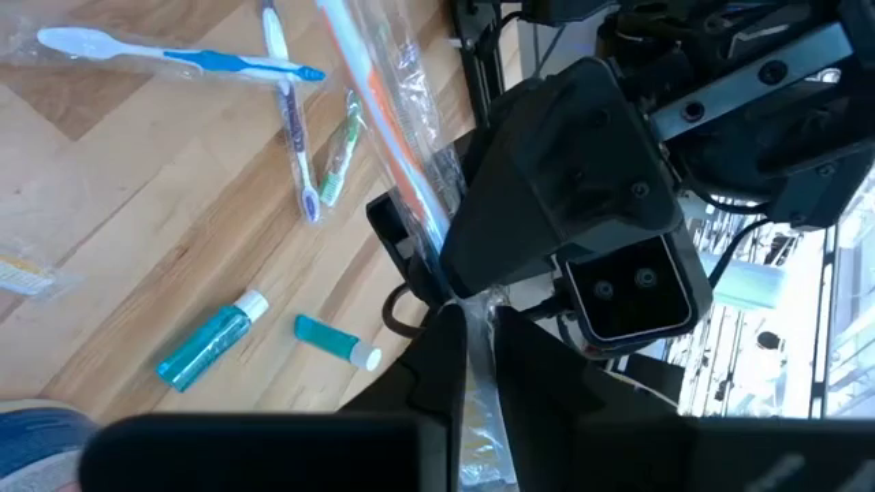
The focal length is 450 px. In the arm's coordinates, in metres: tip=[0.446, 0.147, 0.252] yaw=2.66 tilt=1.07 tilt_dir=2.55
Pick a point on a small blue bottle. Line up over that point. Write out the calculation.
Small blue bottle: pixel (216, 335)
Spot straight below the gripper: (2, 173)
Gap right in the image: about 0.076 m
Gap up in the image: about -0.145 m
Image right, in the arm's axes = (cos(yaw), sin(yaw)) = (cos(2.66), sin(2.66)) = (-0.886, 0.463)
Image up, in the arm's axes = (-sin(yaw), cos(yaw)) = (-0.463, -0.886)
Move = gap right * image right + gap up * image up = 0.076 * (-0.886, 0.463) + (-0.145) * (-0.463, -0.886) = (0.000, 0.164) m
New position = tip + move = (0.446, 0.147) + (0.000, 0.164) = (0.446, 0.311) m
Distance to move = sqrt(0.000^2 + 0.164^2) = 0.164 m
Lined up to begin with (within 0.02 m)? 0.164 >= 0.02, so no
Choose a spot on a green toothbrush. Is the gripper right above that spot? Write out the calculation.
Green toothbrush: pixel (332, 185)
Spot straight below the gripper: (2, 173)
Gap right in the image: about 0.224 m
Gap up in the image: about -0.067 m
Image right, in the arm's axes = (cos(yaw), sin(yaw)) = (cos(2.66), sin(2.66)) = (-0.886, 0.463)
Image up, in the arm's axes = (-sin(yaw), cos(yaw)) = (-0.463, -0.886)
Move = gap right * image right + gap up * image up = 0.224 * (-0.886, 0.463) + (-0.067) * (-0.463, -0.886) = (-0.167, 0.163) m
New position = tip + move = (0.446, 0.147) + (-0.167, 0.163) = (0.279, 0.310) m
Distance to move = sqrt((-0.167)^2 + 0.163^2) = 0.233 m
Lined up (within 0.02 m)? 0.233 >= 0.02, so no
